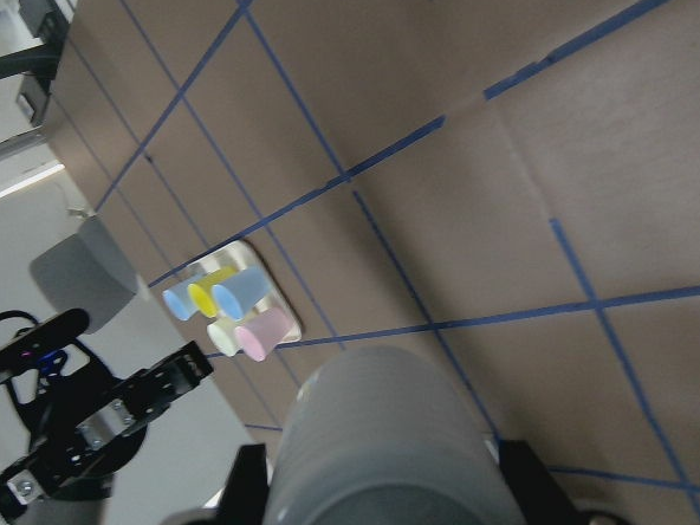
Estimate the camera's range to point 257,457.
About 143 millimetres.
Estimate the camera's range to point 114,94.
About 1012 millimetres.
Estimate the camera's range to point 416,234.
About 682 millimetres.
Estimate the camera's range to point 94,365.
About 397 millimetres.
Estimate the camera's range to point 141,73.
About 911 millimetres.
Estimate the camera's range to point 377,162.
About 659 millimetres.
